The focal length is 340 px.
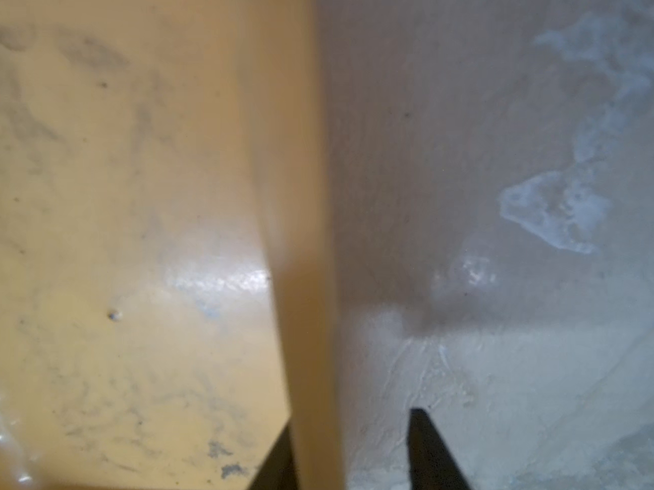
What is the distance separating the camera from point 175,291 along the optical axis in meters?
0.118

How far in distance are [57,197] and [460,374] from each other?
140 mm

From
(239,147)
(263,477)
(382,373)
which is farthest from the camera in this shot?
(382,373)

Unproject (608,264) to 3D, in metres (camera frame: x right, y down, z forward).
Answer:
(0.085, 0.005, 0.094)

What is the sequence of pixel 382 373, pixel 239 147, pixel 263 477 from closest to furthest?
pixel 263 477 < pixel 239 147 < pixel 382 373

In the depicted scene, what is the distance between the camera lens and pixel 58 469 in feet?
0.527

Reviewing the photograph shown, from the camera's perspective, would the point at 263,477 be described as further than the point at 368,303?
No

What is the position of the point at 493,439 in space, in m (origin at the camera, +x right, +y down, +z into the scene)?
(0.066, 0.071, 0.128)

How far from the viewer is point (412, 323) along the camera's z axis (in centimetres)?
11.1

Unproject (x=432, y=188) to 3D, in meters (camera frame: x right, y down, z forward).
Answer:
(0.030, -0.015, 0.093)

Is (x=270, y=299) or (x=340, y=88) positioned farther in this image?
(x=270, y=299)

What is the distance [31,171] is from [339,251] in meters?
0.092

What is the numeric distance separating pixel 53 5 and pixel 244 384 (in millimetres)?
117

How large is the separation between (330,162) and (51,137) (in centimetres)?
7.8

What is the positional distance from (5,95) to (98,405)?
0.107m

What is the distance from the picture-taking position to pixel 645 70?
0.244 feet

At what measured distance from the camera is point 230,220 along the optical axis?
105 mm

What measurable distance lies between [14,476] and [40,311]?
0.082 m

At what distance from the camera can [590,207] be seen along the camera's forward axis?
0.089 m

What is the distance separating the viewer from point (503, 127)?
3.31 inches

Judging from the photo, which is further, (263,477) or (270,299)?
(270,299)

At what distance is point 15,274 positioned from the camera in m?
0.124

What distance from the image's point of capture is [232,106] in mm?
91
